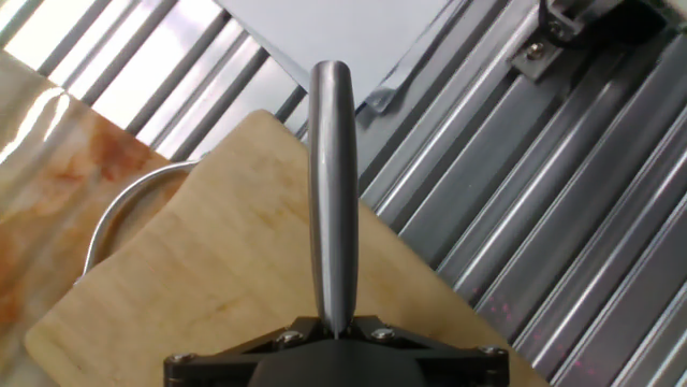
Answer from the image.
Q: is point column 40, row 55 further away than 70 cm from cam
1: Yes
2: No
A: 2
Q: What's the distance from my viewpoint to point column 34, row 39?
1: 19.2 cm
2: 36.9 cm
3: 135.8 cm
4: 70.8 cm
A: 2
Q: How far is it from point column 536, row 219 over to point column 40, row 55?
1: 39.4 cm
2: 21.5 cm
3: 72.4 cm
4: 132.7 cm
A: 1
